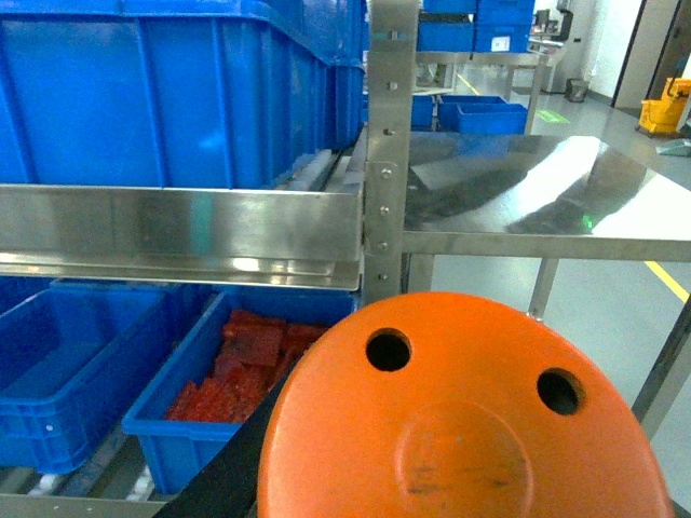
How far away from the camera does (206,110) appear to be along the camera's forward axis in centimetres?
38.5

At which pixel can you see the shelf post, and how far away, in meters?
[389, 150], 0.509 meters

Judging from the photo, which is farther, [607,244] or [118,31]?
[607,244]

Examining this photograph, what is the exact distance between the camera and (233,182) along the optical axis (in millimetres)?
412

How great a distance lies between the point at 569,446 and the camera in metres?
0.07

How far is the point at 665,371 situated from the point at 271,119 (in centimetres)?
81.6

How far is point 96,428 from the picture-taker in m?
0.82

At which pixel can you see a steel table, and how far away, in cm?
(541,195), 77.6 cm

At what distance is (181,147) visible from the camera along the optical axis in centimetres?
40.0

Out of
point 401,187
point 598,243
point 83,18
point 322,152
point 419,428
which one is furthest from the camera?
point 322,152

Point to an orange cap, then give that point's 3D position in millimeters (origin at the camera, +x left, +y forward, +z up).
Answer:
(464, 432), at (-19, 75, -28)

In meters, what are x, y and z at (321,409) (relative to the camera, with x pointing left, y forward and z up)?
(0.006, 0.078, -0.025)

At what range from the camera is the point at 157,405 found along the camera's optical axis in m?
0.75

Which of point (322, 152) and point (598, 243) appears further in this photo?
point (322, 152)

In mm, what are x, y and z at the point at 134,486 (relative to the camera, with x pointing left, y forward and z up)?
(381, 754, -380)

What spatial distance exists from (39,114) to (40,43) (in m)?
0.06

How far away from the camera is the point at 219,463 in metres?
0.08

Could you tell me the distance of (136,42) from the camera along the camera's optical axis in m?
0.36

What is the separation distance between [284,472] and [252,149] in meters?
0.37
